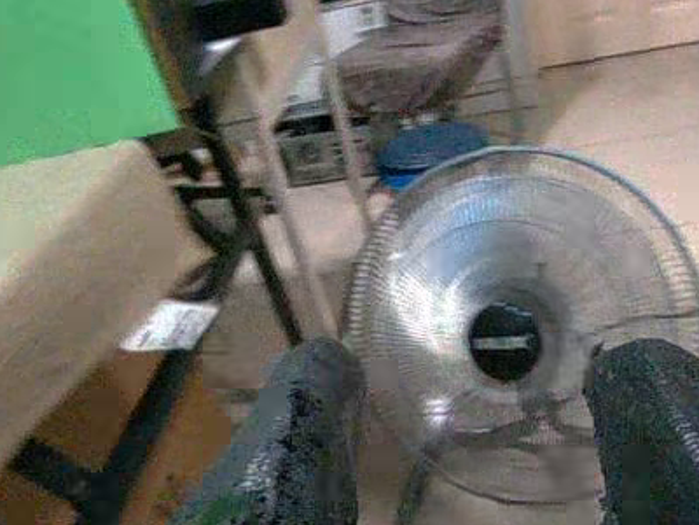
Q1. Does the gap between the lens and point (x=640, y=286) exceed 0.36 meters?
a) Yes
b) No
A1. a

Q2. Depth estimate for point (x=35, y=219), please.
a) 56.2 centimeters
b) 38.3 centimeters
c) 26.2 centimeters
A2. a

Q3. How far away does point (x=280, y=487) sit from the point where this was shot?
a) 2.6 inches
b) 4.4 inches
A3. a

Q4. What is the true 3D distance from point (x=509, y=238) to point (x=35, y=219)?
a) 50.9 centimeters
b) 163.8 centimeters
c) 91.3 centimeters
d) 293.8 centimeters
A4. a

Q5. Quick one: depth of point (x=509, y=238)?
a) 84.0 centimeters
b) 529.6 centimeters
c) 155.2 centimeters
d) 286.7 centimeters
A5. a

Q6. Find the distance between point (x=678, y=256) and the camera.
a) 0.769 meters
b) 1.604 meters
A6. a

